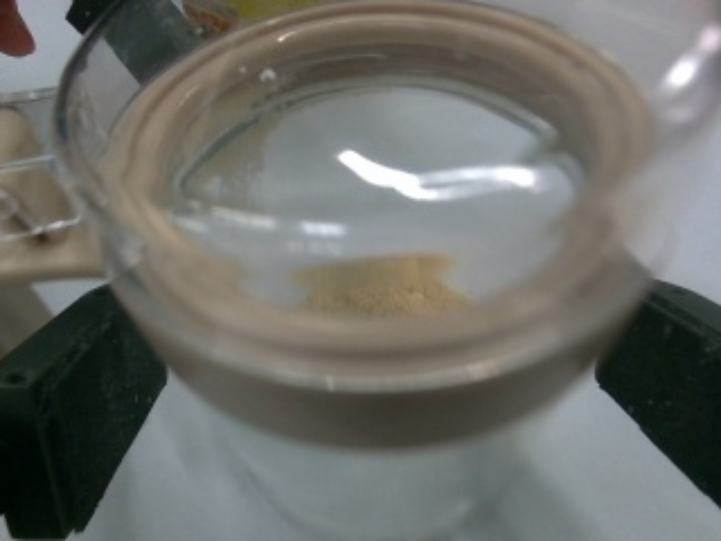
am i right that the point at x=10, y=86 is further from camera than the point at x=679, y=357 yes
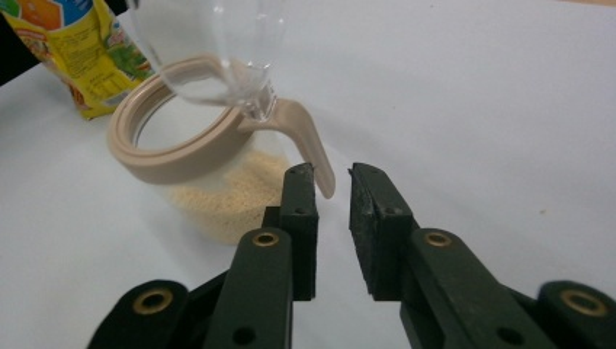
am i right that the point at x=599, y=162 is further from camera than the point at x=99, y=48 no
